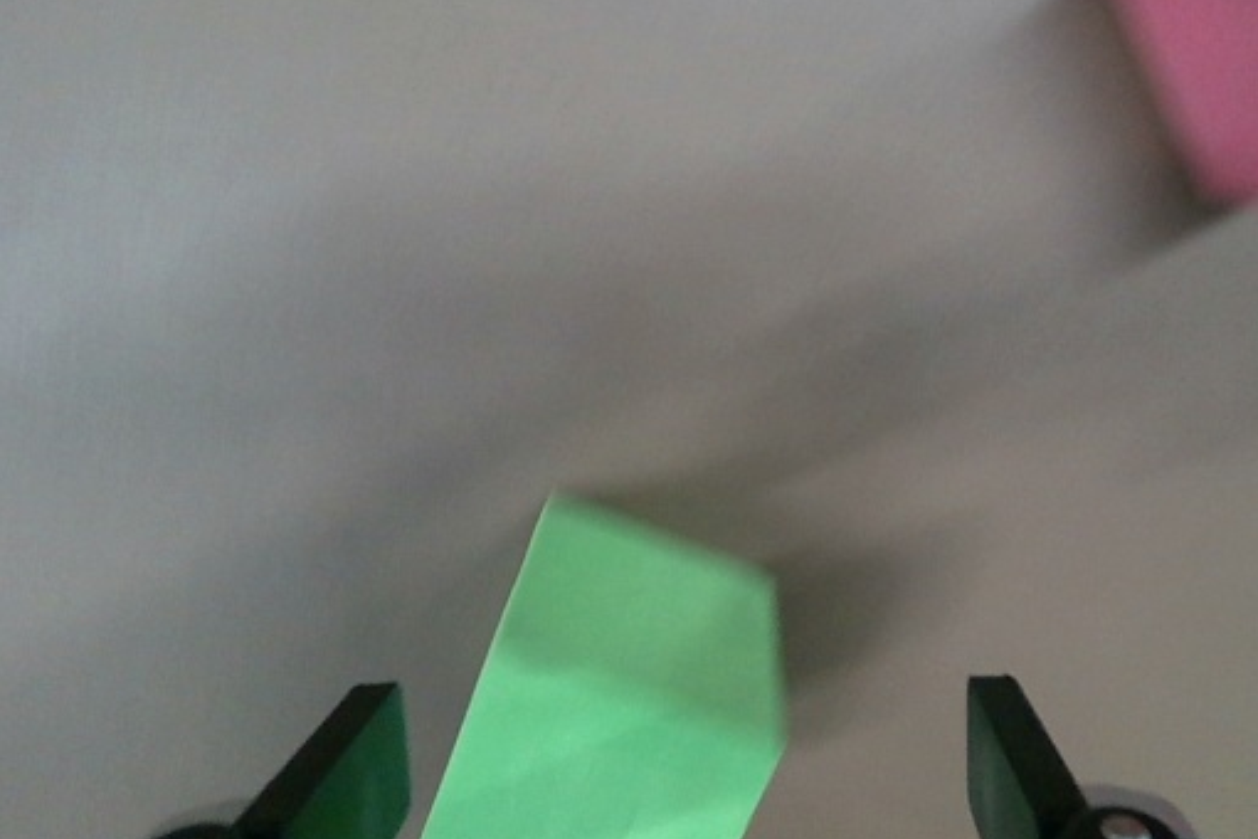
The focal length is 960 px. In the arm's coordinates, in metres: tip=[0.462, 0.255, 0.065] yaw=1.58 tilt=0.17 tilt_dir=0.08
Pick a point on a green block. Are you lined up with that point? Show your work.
Green block: at (612, 748)
Where the gripper would land: (701, 509)
Gap right in the image ≈ -0.015 m
Gap up in the image ≈ -0.018 m
Image right, in the arm's axes = (cos(yaw), sin(yaw)) = (cos(1.58), sin(1.58)) = (-0.009, 1.000)
Image up, in the arm's axes = (-sin(yaw), cos(yaw)) = (-1.000, -0.009)
Move = gap right × image right + gap up × image up = -0.015 × (-0.009, 1.000) + (-0.018) × (-1.000, -0.009) = (0.018, -0.015) m
Goal = tip + move = (0.462, 0.255) + (0.018, -0.015) = (0.480, 0.240) m
Distance to move = √(0.018² + (-0.015)²) = 0.023 m
Lined up (within 0.02 m)? 0.023 ≥ 0.02, so no
